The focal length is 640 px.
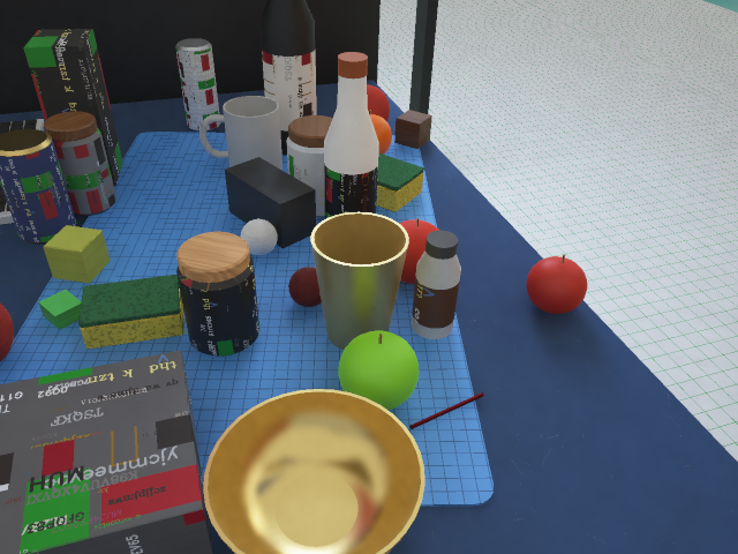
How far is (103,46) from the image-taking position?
1060mm

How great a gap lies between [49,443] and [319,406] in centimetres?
20.1

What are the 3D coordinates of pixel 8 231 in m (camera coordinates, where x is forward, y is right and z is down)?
(0.785, -0.445, -0.056)

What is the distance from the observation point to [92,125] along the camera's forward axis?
762 mm

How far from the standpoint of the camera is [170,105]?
111.3 cm

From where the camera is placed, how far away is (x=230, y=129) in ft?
2.849

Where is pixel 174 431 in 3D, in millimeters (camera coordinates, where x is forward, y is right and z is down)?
(469, -143, 114)

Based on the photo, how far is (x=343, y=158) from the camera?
0.672m

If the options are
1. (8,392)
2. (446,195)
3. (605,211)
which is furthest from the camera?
(605,211)

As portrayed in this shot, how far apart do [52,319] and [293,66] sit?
18.42 inches

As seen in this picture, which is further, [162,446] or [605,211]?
[605,211]

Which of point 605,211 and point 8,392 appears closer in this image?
point 8,392

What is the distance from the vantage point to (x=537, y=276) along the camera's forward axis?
667mm

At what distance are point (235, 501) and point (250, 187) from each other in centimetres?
40.4

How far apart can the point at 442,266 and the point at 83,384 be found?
324mm

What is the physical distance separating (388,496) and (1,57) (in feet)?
3.149

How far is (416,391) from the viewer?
23.23 inches

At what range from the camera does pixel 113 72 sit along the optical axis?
3.569 feet

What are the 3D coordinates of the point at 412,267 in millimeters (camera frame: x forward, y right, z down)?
(681, 46, -10)

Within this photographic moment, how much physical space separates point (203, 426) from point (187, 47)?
24.64 inches

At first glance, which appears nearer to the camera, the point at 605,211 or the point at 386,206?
the point at 386,206

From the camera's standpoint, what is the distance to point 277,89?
90.8cm

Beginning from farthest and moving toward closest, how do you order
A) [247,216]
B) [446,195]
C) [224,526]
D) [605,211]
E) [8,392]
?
[605,211] → [446,195] → [247,216] → [8,392] → [224,526]
